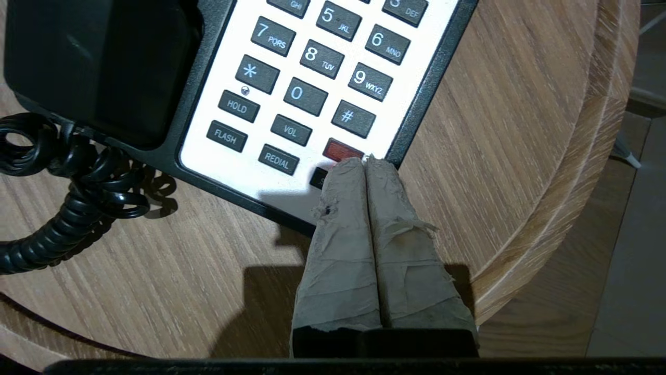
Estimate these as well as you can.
Prompt: What's the end-to-end length of the dark grey rectangular keys? No need to be exact. Write numbers in words.
Response: fourteen millimetres

Prompt: For a two-finger grasp, how wide is the dark grey rectangular keys? No need to be exact. Write numbers in words.
Response: ten millimetres

